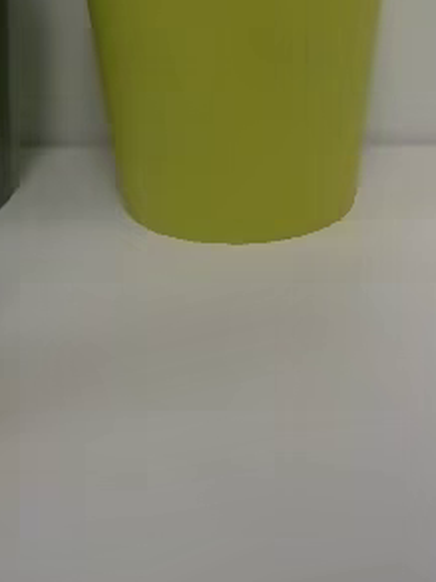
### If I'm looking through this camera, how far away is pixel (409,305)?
15.8 inches

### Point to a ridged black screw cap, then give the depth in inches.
no ridged black screw cap in this image

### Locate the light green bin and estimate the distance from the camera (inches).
(235,28), 15.6 inches

